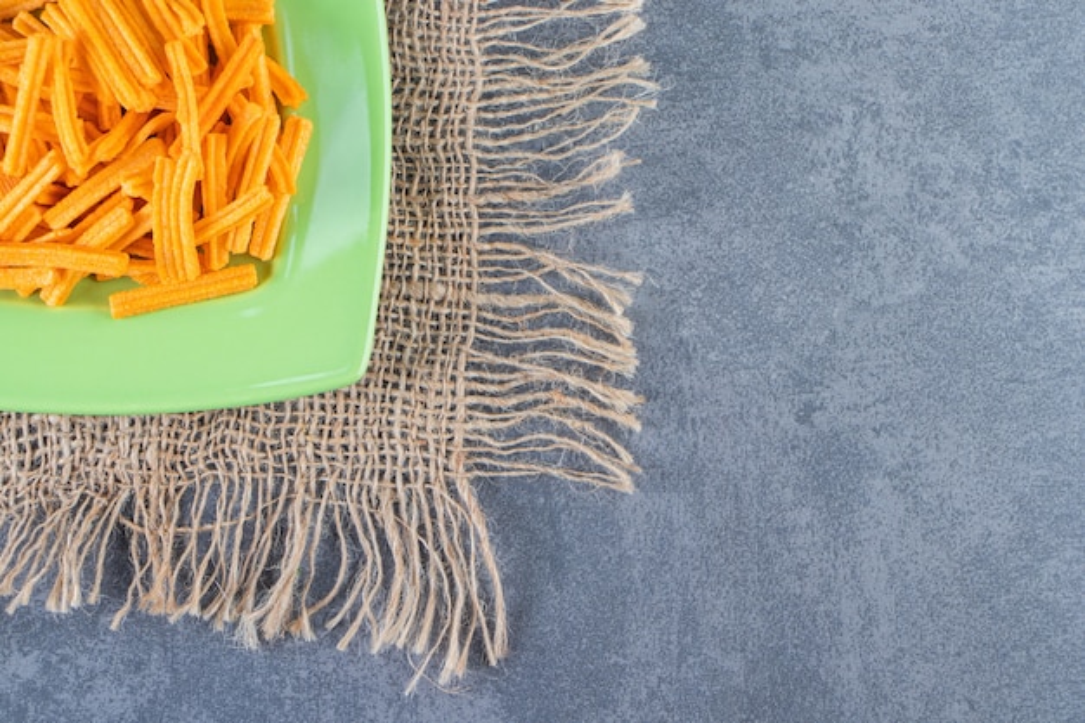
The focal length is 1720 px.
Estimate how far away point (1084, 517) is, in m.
0.632
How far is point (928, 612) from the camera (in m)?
0.630
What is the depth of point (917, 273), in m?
0.635
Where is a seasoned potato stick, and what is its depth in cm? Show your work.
Position in the image: (182, 292)
Edges: (110, 307), (257, 276)
Size in pixels = sqrt((257 - 110)**2 + (307 - 276)**2) = 150 px
Physical size ~ 5.0 cm
Depth = focal length * physical size / size in pixels = 1720 * 5.0 / 150 = 57.3 cm
